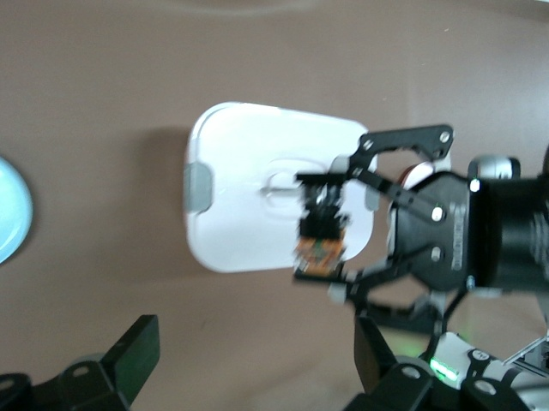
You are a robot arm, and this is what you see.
straight-line distance the spot at pixel (20, 91) to the blue plate @ (10, 210): 16.8 centimetres
shallower of the spot at pixel (193, 390) and the blue plate @ (10, 210): The blue plate @ (10, 210)
the white box @ (249, 197) observed depth: 47.4 centimetres
nearest to cam (the spot at pixel (211, 252)|the orange switch @ (320, 251)): The orange switch @ (320, 251)
the spot at pixel (140, 132) depth: 54.1 centimetres
